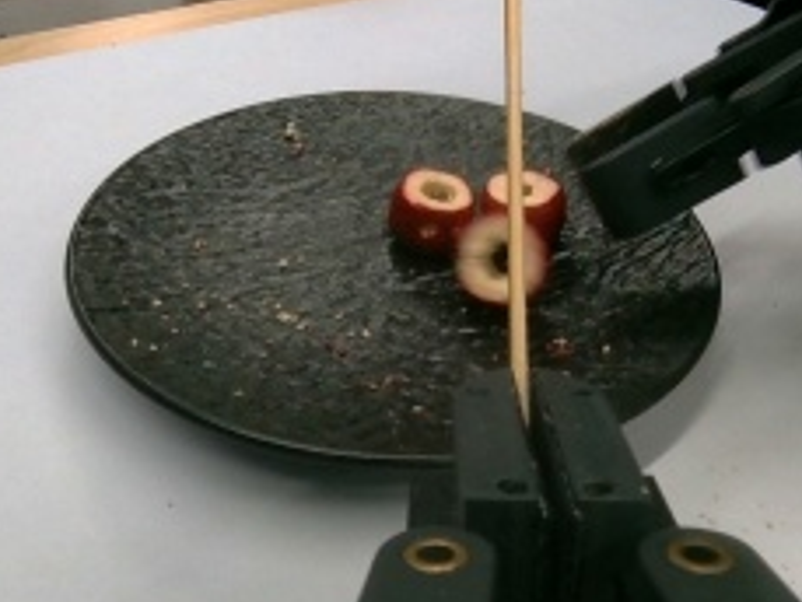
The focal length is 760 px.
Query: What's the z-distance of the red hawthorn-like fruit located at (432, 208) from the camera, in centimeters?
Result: roughly 25.7 cm
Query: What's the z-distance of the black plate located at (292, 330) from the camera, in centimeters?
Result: roughly 23.0 cm
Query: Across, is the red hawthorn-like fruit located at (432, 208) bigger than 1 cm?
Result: yes
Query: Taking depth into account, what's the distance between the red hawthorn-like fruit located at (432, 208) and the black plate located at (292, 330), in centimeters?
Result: roughly 6.6 cm
